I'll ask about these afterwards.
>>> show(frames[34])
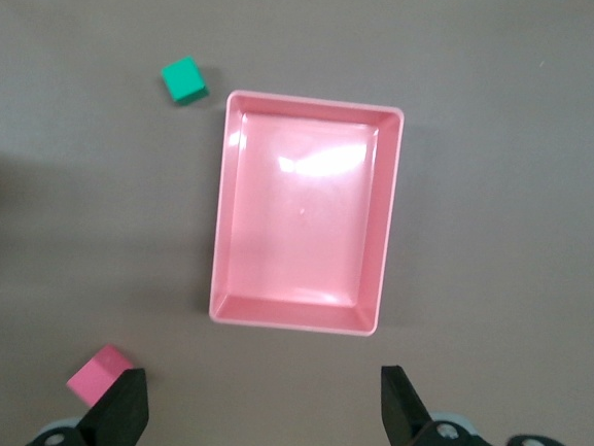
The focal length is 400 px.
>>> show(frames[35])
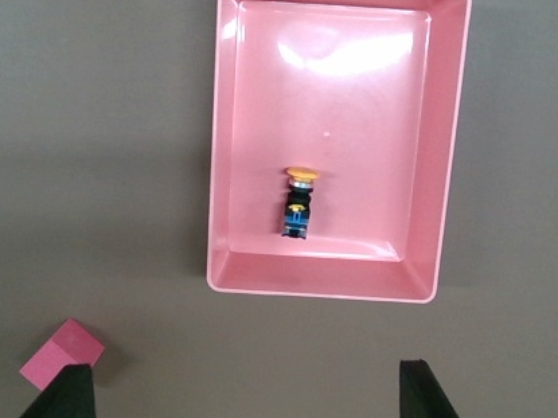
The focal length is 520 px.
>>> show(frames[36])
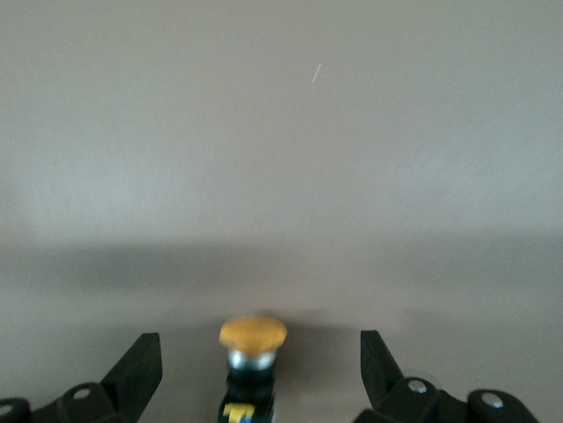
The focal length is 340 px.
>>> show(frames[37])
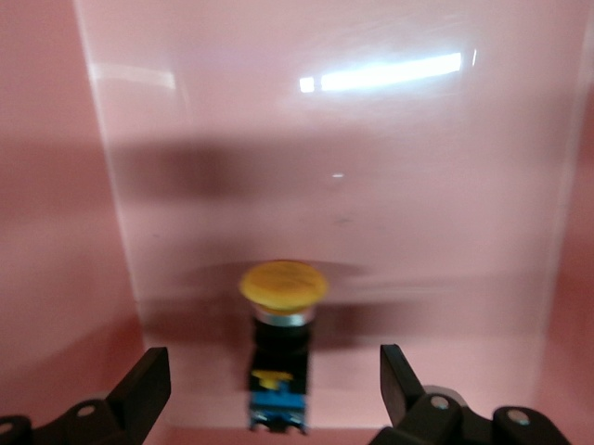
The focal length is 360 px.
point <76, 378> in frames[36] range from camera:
23.3 cm
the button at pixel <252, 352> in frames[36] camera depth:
19.3 cm
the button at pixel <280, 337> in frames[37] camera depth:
16.7 cm
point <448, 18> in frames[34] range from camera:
62.6 cm
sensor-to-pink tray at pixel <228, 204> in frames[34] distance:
61.2 cm
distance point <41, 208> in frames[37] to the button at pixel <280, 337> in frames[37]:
11.6 cm
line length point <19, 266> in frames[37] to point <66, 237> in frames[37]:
2.5 cm
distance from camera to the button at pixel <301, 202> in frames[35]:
59.3 cm
